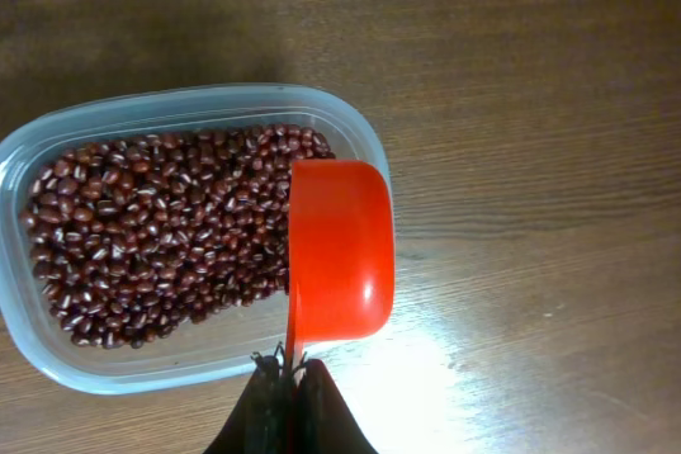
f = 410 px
To grasp the scoop, what opening width is needed? 2.9 cm
Between the bowl and the scoop, what's closest to the camera? the scoop
Tell me how long the scoop is, end to end. 5.3 cm
